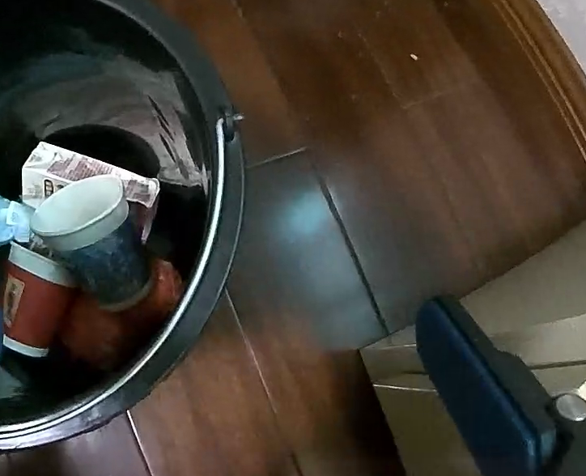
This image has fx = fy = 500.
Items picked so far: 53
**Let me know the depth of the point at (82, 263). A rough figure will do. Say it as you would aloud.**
thirty-two centimetres

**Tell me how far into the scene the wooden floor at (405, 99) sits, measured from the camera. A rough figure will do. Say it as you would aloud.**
fifty-two centimetres

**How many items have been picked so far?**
53 items have been picked so far.

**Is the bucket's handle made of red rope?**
No, it's a thin silvery metal handle.

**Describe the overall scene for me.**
A black bucket with a metal handle sits on a dark brown wood-look floor, holding cups, a small carton and some other discarded-looking items. At the lower right there is a dark gripper-like part in front of a beige, box-like object. A strip of wood trim and a pale wall show in the top right corner.

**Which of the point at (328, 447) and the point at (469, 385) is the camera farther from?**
the point at (328, 447)

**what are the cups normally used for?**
They're normally used for holding drinks.

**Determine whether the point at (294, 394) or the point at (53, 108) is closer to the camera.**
the point at (53, 108)

